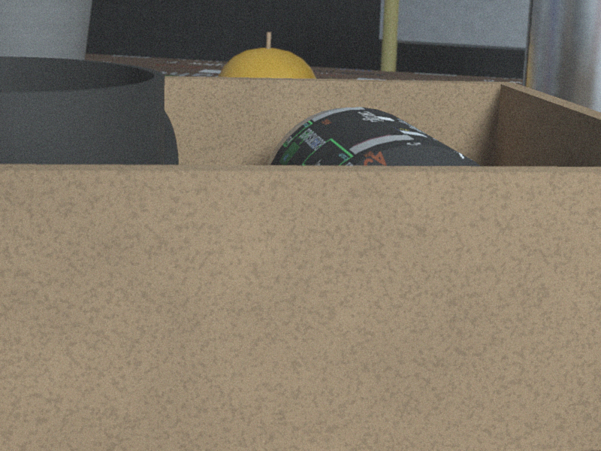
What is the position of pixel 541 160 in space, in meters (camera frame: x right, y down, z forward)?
(0.090, -0.024, 0.453)

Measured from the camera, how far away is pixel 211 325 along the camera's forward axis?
0.970ft

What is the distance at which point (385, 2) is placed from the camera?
224.5cm

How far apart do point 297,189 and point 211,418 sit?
0.200 feet

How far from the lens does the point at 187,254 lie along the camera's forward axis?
11.43 inches

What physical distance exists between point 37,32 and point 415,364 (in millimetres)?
360

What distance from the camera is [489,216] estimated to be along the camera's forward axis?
11.88 inches

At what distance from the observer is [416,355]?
1.007ft

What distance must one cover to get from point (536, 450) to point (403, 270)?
63 mm

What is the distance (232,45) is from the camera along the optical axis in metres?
3.561

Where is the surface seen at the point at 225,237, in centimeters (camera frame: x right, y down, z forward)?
(-1.8, 0.3, 29.1)

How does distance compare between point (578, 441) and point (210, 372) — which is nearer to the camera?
point (210, 372)

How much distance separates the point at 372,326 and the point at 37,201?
87 mm

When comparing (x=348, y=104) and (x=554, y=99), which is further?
(x=348, y=104)

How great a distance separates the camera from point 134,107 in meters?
0.324

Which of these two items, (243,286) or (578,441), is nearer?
(243,286)

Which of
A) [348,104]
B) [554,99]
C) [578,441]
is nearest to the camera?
[578,441]

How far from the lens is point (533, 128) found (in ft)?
1.512

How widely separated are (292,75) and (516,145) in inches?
11.40

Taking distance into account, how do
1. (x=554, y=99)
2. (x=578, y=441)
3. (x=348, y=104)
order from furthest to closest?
(x=348, y=104)
(x=554, y=99)
(x=578, y=441)

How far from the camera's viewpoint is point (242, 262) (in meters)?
0.293

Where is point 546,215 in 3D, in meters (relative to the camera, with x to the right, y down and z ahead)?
(0.062, -0.003, 0.304)
